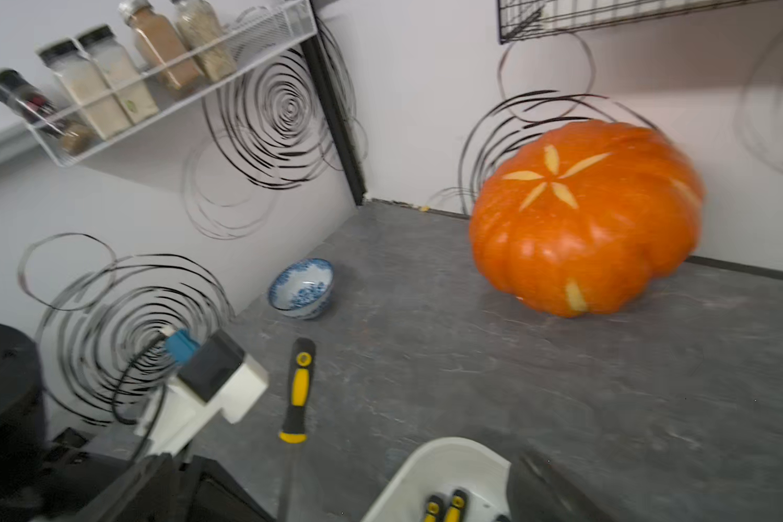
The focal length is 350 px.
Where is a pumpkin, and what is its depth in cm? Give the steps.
Position in the image: (586, 212)
Edges: (533, 142), (638, 293)
Size in pixels = √((638 − 533)² + (293 − 142)²) = 184 px
Real size ≈ 19.9 cm
Depth = focal length × real size / size in pixels = 350 × 19.9 / 184 = 37.9 cm
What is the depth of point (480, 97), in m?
0.56
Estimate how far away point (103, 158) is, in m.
0.54
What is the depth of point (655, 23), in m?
0.38
